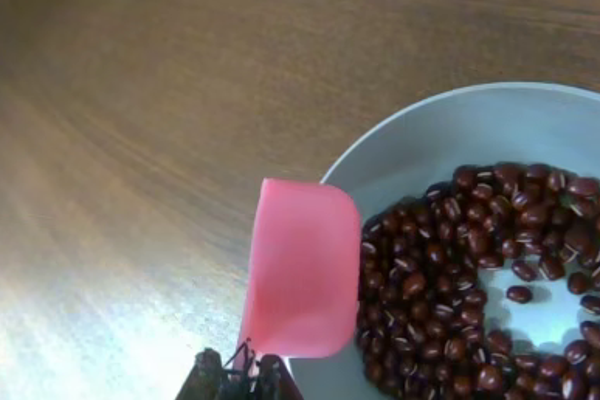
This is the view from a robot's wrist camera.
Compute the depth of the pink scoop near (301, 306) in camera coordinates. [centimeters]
About 10.8 cm.
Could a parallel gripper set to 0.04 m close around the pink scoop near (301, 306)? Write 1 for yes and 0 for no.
1
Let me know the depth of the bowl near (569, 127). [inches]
About 5.3 in.
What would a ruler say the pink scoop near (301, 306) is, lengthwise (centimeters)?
About 3.9 cm.
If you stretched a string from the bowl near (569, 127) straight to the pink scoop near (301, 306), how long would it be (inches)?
About 3.5 in.
